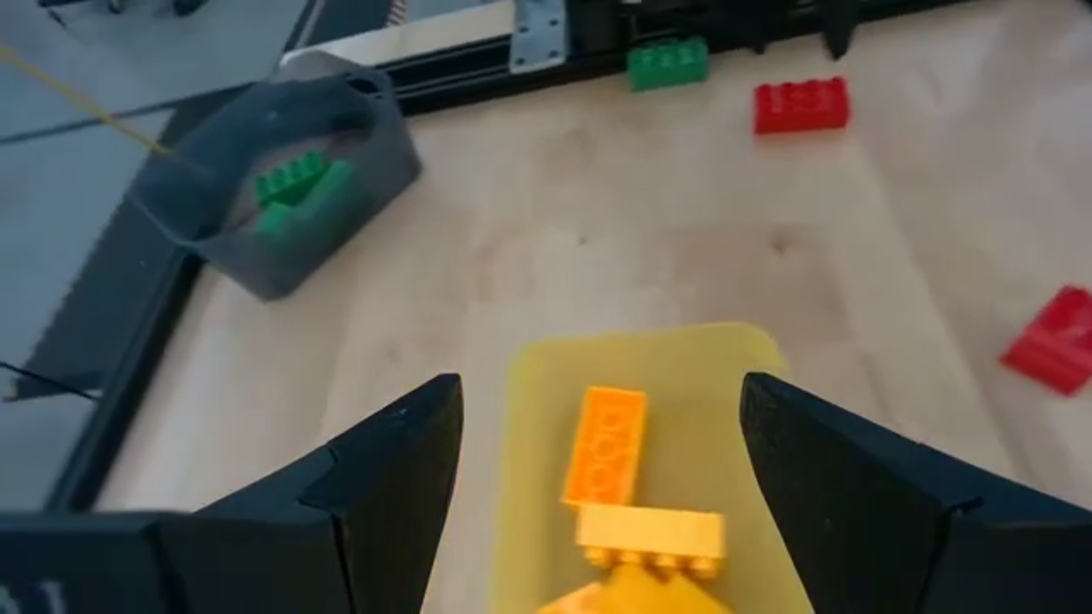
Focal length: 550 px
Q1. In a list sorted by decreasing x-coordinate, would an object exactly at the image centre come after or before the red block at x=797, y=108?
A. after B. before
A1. A

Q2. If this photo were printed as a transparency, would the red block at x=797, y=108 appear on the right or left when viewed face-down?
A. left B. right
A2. A

